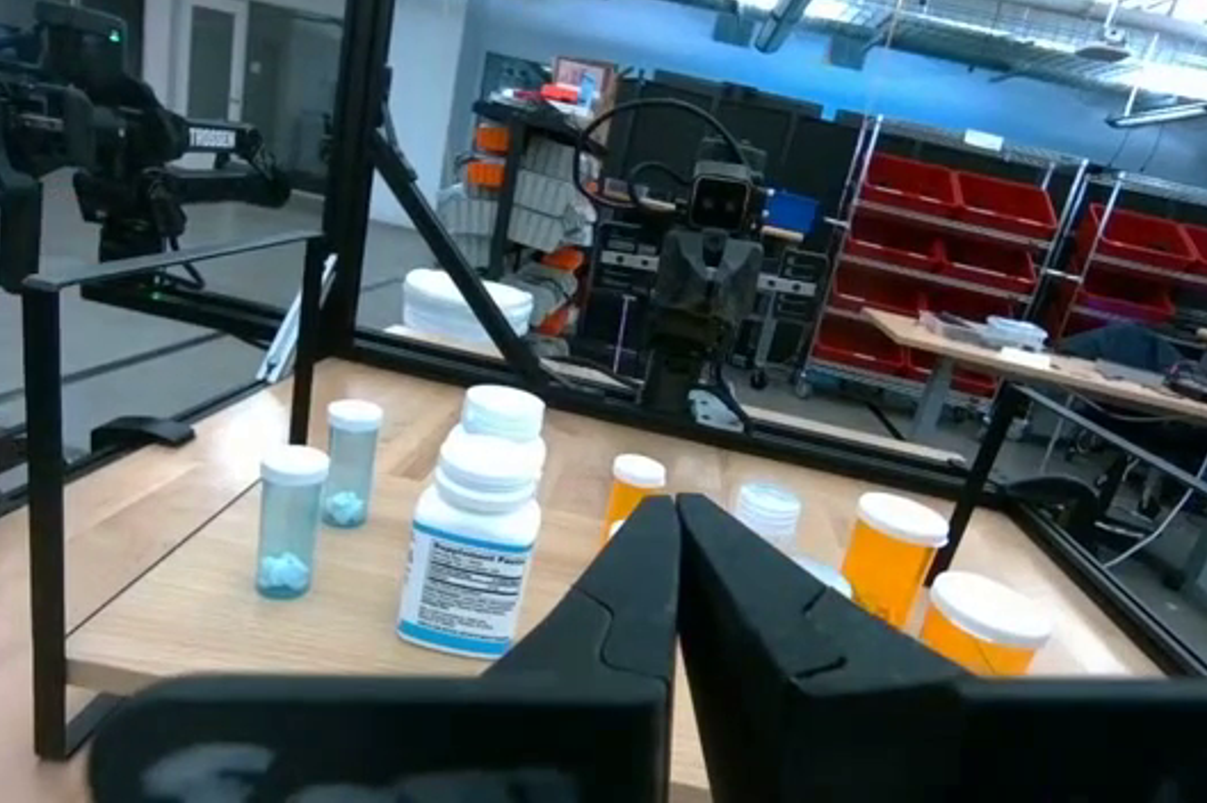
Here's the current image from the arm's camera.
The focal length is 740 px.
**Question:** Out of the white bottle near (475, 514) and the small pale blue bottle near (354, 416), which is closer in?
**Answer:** The white bottle

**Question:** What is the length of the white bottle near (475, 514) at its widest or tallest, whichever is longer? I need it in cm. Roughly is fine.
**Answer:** 9 cm

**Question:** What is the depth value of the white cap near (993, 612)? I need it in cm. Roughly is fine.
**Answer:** 29 cm

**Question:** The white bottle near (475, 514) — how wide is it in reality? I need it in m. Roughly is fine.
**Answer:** 0.05 m

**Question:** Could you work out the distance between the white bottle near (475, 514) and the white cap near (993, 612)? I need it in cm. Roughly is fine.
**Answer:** 21 cm

